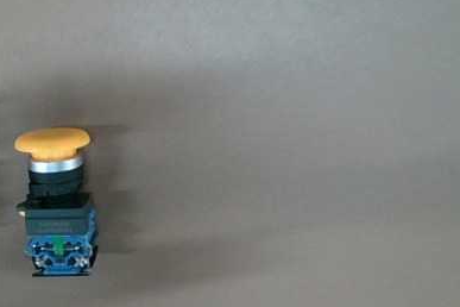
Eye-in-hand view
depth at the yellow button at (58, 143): 9.4 inches
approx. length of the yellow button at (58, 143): 1.5 inches
